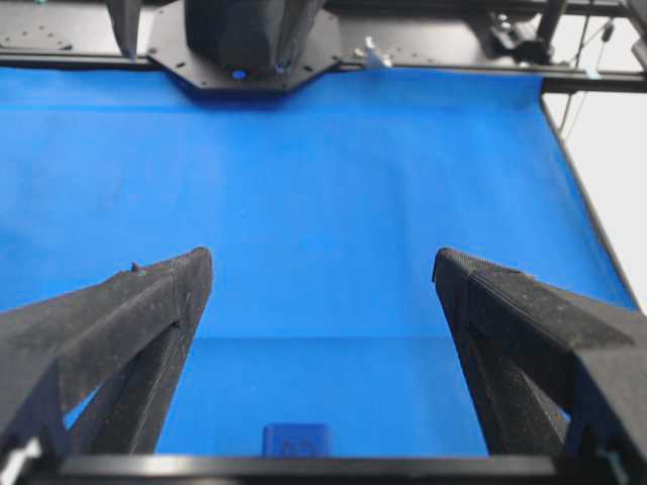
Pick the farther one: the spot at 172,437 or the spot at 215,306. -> the spot at 215,306
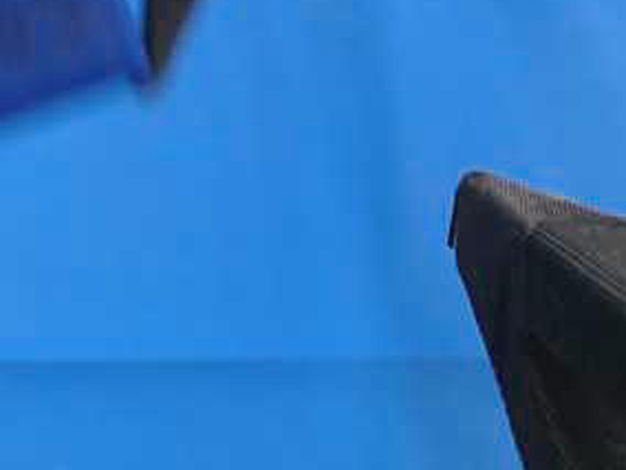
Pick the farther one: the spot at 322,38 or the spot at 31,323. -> the spot at 322,38
